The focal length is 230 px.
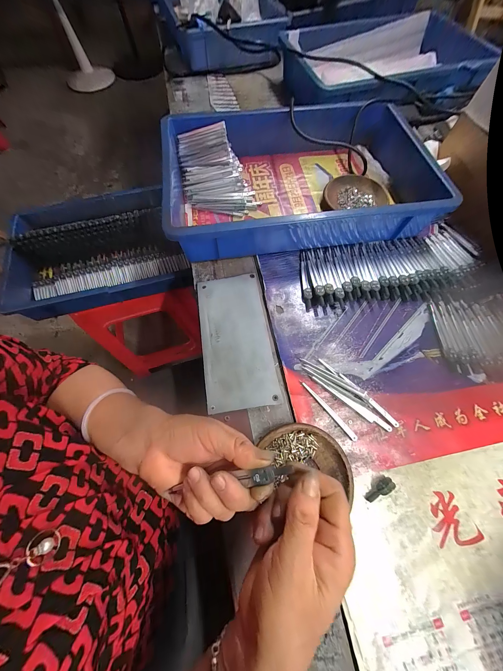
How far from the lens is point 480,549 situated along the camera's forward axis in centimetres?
24.2

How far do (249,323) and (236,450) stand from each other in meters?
0.186

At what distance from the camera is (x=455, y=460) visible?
273 mm

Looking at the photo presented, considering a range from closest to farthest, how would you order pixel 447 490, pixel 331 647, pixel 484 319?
pixel 331 647
pixel 447 490
pixel 484 319

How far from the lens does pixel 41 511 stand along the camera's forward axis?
0.605ft

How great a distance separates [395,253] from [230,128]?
371 mm

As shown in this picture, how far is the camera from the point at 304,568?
0.147 metres

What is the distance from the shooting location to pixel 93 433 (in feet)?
0.780

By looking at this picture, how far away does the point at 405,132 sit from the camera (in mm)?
412

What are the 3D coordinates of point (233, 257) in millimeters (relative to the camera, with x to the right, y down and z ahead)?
(-30, -129, 381)

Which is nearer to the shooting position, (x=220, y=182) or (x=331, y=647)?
(x=331, y=647)

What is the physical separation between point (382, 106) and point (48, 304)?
75.2cm

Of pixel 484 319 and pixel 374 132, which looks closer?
pixel 484 319

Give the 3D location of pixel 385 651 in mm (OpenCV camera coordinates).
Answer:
(124, 292, 212)

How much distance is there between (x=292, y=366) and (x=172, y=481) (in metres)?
0.191

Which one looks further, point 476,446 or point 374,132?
point 374,132

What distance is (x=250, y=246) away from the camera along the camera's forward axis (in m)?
0.356

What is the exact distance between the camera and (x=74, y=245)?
1.791 ft

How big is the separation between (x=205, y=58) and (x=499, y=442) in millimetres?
1027

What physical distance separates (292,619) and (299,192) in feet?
1.789

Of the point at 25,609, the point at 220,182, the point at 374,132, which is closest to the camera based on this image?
the point at 25,609

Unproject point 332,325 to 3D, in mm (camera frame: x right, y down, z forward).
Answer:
(121, -15, 341)

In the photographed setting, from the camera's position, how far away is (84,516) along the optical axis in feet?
0.675
